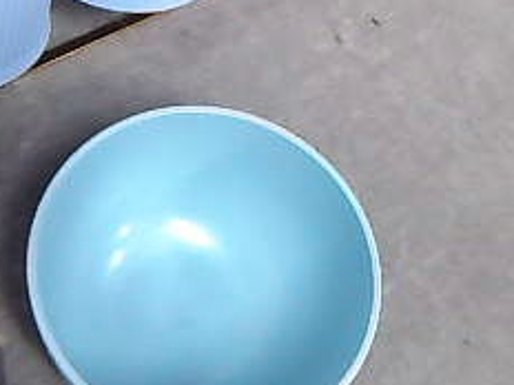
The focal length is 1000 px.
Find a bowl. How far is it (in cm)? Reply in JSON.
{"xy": [202, 255], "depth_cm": 38.4}
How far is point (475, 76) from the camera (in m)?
0.49
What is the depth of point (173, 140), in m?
0.36
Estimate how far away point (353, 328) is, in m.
0.35
